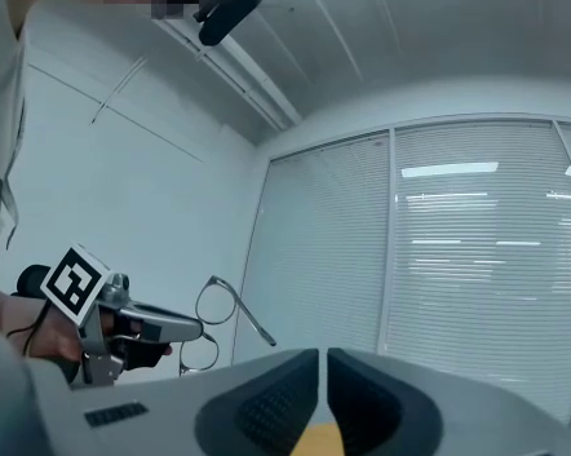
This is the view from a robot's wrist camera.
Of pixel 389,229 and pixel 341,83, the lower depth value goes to pixel 389,229.
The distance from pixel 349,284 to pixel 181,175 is 1405 millimeters.
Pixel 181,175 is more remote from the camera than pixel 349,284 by 478 millimeters.
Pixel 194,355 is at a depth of 1266 millimeters.
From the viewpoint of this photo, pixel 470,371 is 447 millimeters away.
